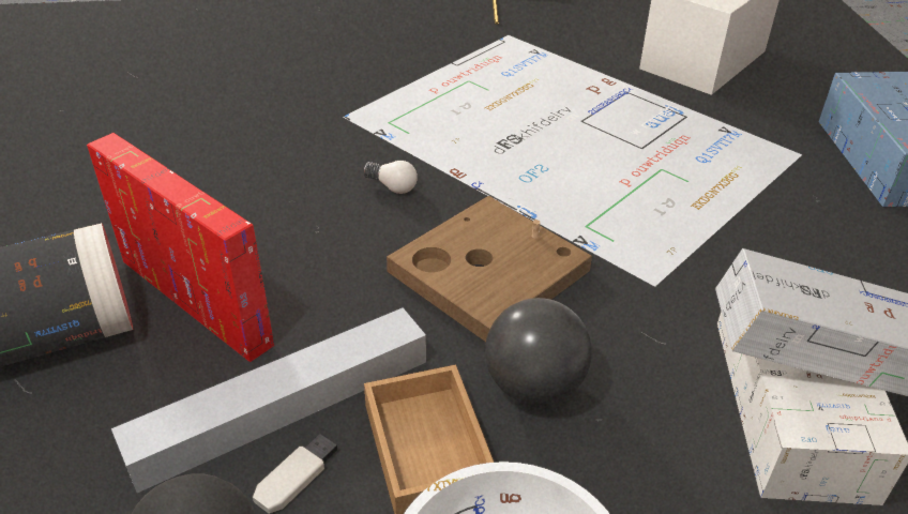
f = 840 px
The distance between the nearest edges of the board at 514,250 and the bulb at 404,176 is 4.8 cm.
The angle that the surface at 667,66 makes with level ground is 90 deg.
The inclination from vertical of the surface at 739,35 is 0 deg.
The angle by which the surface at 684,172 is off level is 0 deg.
